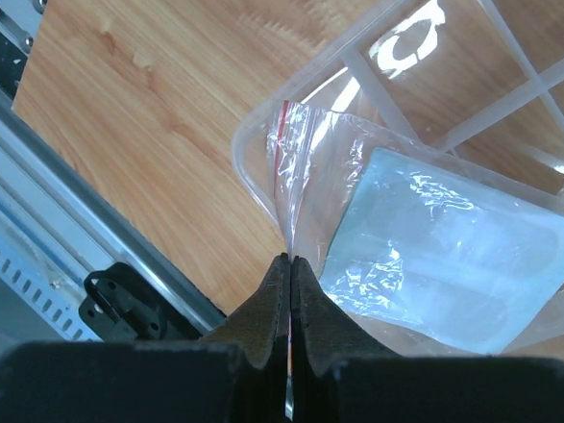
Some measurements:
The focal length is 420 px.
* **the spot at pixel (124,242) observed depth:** 28 cm
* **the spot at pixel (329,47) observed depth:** 18 cm
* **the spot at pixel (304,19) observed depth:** 18 cm
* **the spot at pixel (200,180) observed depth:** 23 cm
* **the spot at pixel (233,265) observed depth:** 25 cm
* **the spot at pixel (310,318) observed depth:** 9 cm
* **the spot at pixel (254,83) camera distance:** 20 cm
